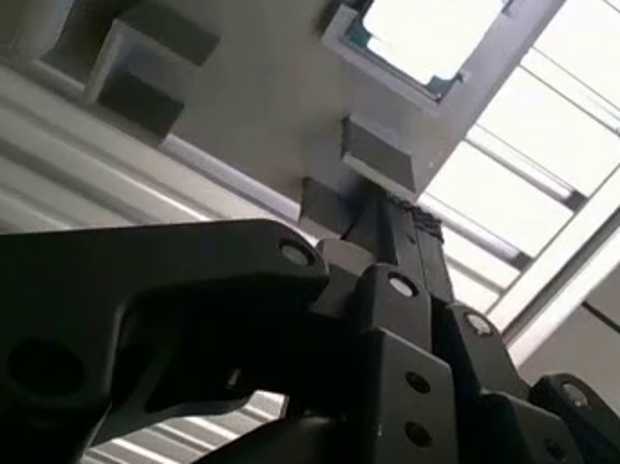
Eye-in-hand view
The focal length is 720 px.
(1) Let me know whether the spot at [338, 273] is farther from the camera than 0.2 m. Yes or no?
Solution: no
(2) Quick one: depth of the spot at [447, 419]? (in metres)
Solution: Its depth is about 0.087 m.
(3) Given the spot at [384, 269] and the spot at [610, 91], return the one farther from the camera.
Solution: The more distant is the spot at [610, 91].
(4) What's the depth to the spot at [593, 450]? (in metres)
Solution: The spot at [593, 450] sits about 0.103 m away.
